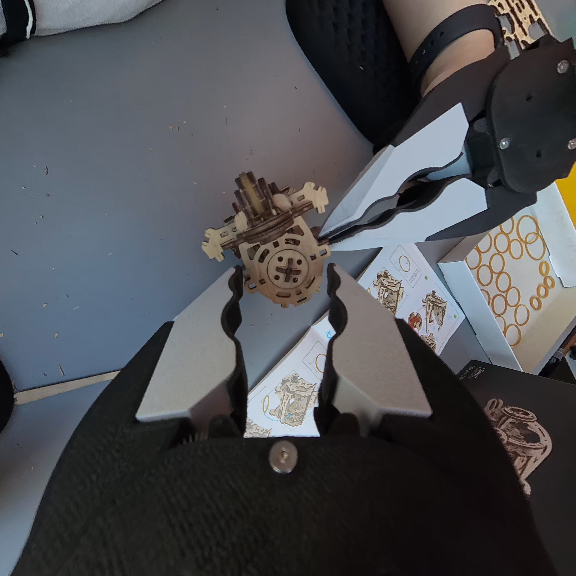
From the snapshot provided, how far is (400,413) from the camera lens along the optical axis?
0.062 meters

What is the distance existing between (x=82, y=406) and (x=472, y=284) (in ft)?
1.242

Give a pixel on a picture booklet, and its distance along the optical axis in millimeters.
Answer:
[414,296], 269 millimeters

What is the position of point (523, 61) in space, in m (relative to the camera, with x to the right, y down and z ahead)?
(0.121, -0.117, 0.124)

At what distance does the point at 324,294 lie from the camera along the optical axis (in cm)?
24.4

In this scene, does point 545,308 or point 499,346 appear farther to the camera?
point 545,308

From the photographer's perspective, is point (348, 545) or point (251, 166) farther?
point (251, 166)

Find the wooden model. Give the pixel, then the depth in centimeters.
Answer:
(274, 246), 13.6 centimeters

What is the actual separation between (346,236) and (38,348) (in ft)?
0.755

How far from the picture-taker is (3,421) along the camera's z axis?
0.165 m

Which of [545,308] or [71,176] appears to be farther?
[545,308]

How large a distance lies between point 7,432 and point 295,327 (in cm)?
22.3

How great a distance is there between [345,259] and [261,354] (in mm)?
128

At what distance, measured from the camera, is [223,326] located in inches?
3.54

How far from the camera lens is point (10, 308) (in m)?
0.170

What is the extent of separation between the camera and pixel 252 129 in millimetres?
222

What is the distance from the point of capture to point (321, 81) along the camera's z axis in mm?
242

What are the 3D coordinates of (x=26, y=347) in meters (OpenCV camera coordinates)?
(-0.187, 0.042, 0.172)

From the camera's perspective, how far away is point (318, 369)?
0.766ft
